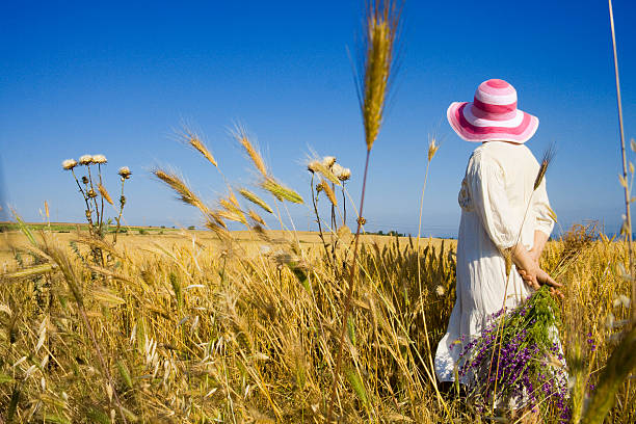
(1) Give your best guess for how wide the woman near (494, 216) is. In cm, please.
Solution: It measures about 40.8 centimeters.
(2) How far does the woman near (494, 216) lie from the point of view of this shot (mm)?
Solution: That's 2110 millimeters.
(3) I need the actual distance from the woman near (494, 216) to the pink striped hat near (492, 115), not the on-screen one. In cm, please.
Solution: Around 50.7 centimeters.
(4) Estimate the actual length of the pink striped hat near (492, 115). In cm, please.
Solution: Best guess, 42.5 centimeters.
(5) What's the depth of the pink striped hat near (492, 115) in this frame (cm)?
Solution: Maybe 229.0 centimeters.
